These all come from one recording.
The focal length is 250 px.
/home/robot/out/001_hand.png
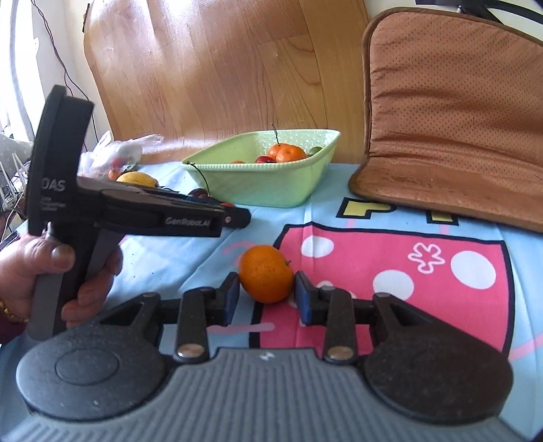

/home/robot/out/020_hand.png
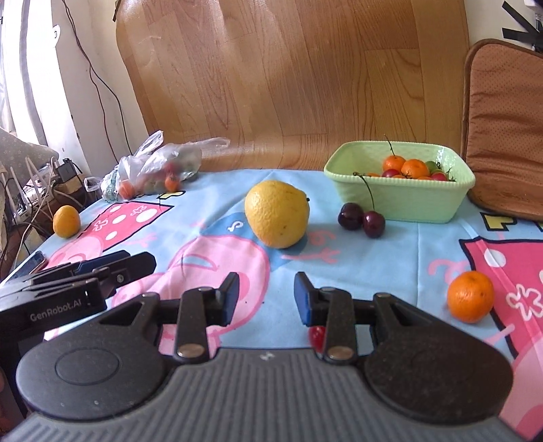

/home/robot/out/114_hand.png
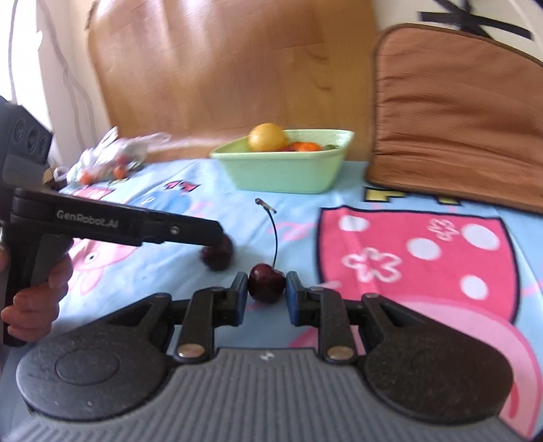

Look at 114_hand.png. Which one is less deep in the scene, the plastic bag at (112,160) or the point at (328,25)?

point at (328,25)

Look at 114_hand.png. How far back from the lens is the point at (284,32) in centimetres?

33.9

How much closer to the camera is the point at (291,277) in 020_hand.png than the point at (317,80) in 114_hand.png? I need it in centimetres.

16.9

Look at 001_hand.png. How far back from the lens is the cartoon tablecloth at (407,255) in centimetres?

16.9

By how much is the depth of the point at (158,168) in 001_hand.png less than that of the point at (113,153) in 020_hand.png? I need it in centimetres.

19.4

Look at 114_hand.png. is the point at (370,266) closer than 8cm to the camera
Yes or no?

no

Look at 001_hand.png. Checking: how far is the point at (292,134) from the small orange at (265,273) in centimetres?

29.1

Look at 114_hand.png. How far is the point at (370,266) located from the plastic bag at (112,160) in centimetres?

56.7

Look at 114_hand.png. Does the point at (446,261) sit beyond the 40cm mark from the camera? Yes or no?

no

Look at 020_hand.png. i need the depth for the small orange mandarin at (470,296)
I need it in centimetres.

11.9

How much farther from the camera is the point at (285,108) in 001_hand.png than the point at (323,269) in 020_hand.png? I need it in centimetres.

18.7

